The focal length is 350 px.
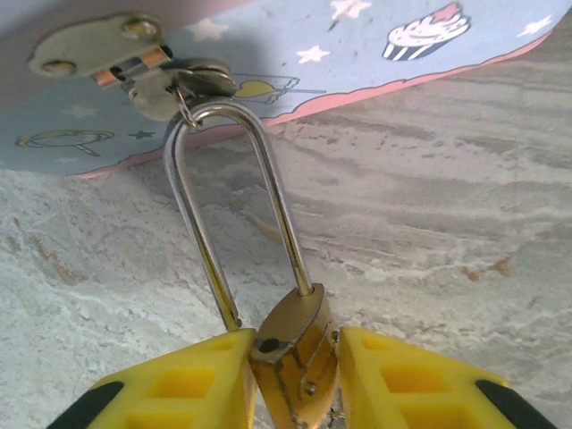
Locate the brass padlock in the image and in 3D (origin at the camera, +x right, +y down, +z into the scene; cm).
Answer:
(290, 344), at (0.0, 2.9, 7.8)

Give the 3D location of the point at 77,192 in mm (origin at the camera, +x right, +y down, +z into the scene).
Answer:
(-85, -9, 139)

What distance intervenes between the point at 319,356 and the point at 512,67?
0.293 feet

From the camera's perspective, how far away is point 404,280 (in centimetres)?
10.0

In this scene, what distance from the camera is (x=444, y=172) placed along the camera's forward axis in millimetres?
96

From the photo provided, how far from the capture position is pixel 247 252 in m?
0.116

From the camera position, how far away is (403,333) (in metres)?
0.100

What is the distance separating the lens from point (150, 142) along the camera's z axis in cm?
10.6

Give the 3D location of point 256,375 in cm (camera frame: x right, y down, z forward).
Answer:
(-0.8, 3.6, 7.8)

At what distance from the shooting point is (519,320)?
3.58 inches

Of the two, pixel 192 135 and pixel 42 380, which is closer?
pixel 192 135

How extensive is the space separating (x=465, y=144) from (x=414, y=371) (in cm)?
6.1

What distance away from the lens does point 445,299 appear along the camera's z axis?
0.317ft

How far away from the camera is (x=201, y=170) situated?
121 millimetres

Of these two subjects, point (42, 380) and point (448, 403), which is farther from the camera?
point (42, 380)

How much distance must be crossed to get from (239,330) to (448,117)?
0.260 feet

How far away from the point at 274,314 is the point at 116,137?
0.213ft

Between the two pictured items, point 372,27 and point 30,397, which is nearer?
point 372,27

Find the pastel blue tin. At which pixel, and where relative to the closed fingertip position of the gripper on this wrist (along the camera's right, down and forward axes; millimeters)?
(357, 54), offset (13, -68, -21)
